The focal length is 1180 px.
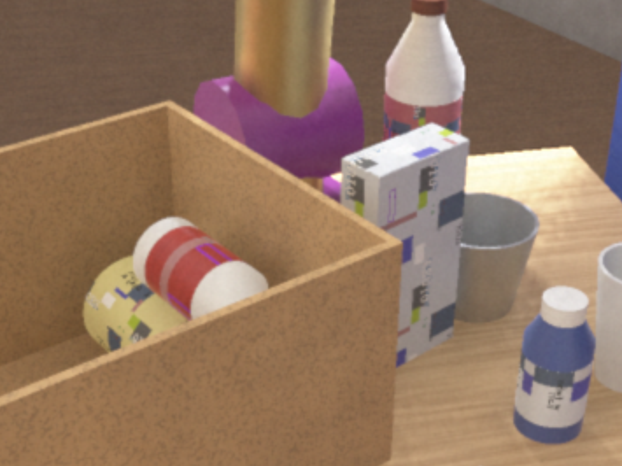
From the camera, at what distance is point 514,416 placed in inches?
32.43

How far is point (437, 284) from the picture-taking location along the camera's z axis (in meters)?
0.88

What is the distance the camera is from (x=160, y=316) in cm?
80.9

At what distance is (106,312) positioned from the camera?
2.759 ft

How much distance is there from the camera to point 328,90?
97.8cm

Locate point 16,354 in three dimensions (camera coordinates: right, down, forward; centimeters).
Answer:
(-21.8, 9.1, 88.3)

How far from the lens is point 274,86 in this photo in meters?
0.94

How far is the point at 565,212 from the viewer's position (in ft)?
3.59

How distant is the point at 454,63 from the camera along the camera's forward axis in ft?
3.26

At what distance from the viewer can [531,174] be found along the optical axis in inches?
45.73
